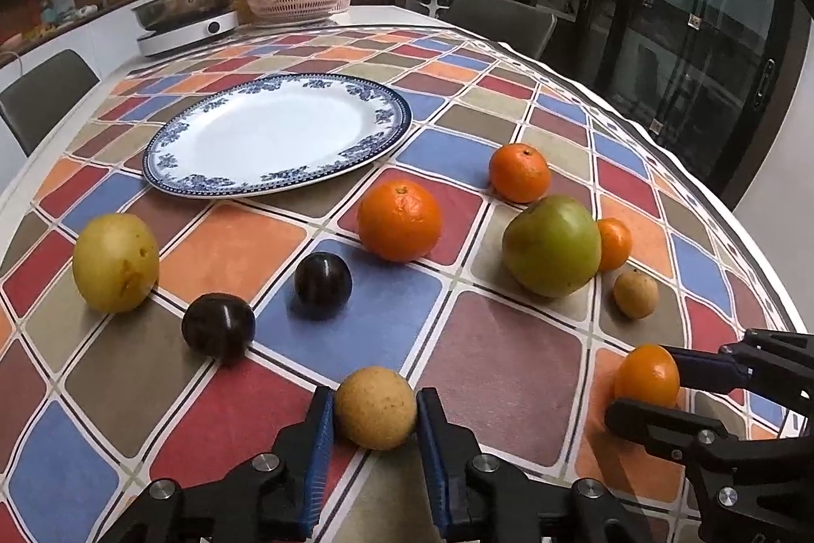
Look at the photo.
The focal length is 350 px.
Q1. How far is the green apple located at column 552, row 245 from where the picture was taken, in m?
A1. approx. 0.132 m

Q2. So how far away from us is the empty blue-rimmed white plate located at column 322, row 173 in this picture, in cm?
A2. approx. 19.0 cm

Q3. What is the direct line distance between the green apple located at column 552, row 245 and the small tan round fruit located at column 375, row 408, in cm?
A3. approx. 9.7 cm

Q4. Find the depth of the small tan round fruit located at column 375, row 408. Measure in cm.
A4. approx. 10.5 cm

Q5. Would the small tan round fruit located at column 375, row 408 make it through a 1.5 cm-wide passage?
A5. no

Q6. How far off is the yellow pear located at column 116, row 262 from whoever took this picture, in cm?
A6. approx. 12.1 cm

